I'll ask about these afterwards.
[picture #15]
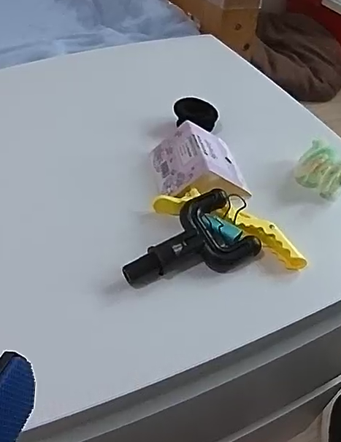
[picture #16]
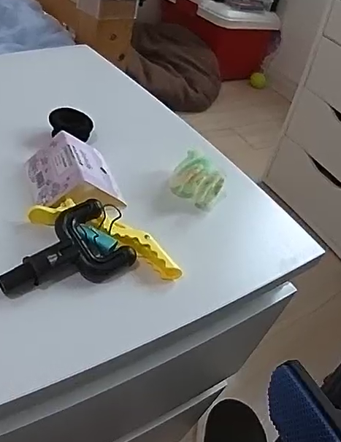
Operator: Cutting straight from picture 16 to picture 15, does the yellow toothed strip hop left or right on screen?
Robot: right
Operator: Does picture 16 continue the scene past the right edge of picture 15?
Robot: yes
